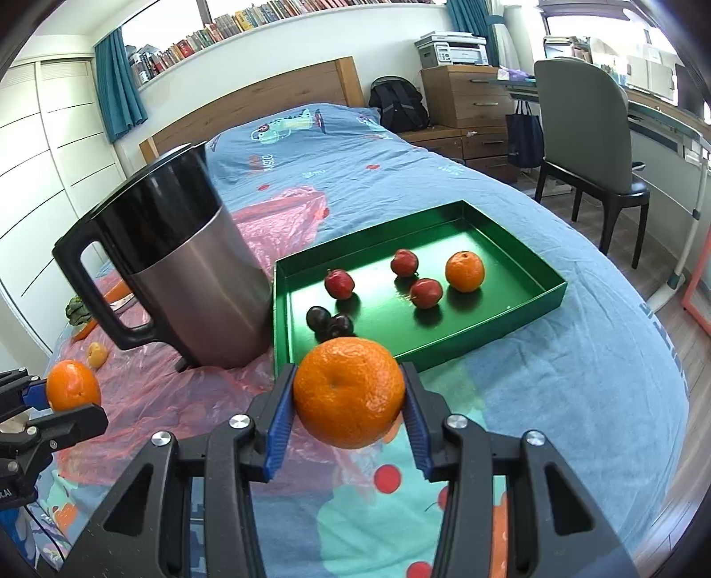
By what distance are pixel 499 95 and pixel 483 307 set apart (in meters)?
1.764

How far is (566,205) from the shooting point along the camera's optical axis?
1218 millimetres

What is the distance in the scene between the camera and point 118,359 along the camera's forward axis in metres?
0.355

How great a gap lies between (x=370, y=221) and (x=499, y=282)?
9.59 inches

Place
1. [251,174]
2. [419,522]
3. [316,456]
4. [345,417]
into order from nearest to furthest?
[345,417]
[419,522]
[316,456]
[251,174]

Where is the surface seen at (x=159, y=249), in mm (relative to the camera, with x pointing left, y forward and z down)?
(163, 195, -43)

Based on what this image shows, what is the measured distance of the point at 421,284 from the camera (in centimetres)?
26.7

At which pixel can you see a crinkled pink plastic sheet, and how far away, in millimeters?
(275, 209), 580 millimeters

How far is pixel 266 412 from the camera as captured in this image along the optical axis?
3.27 inches

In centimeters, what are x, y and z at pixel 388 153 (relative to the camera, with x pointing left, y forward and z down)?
(-13.7, 81.0, -48.1)

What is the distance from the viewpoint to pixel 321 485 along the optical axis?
170 mm

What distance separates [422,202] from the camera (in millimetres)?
457

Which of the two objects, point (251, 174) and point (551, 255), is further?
point (251, 174)

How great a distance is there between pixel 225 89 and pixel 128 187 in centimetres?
179.5

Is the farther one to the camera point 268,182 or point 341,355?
point 268,182

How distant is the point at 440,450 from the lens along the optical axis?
0.068 meters

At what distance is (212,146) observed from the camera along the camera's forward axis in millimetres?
1079

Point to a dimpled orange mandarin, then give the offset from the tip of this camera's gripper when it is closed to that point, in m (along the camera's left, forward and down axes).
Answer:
(348, 391), offset (0.001, -0.039, -0.005)

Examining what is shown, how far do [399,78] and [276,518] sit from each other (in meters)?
2.043
